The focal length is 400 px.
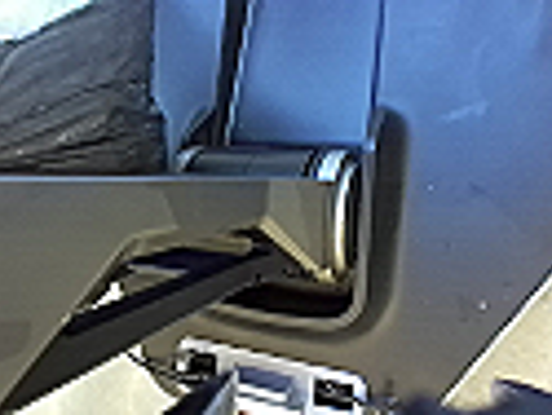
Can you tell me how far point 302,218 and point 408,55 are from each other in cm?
20.9

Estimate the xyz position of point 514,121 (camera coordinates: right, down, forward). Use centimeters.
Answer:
(21.9, -8.0, 35.1)

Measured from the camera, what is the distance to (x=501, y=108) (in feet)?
1.152

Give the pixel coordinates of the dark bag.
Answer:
(46, 94)

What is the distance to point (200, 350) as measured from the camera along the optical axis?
480 mm

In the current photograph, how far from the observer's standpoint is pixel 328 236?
319 millimetres

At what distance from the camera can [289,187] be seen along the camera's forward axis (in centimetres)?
28.5

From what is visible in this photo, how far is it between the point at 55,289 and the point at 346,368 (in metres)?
0.323

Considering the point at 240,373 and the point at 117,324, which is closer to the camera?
the point at 117,324

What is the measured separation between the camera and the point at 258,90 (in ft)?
1.608

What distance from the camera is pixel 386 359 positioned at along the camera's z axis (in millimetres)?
378

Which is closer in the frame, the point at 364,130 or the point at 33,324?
the point at 33,324

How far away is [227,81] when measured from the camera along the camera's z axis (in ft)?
1.623

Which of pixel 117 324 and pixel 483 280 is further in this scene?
pixel 483 280

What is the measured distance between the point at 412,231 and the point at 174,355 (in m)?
0.322

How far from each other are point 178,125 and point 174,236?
0.325 meters

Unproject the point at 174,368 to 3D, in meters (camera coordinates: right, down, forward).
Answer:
(-0.120, 0.193, 0.489)

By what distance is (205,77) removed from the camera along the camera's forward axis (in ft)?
1.610
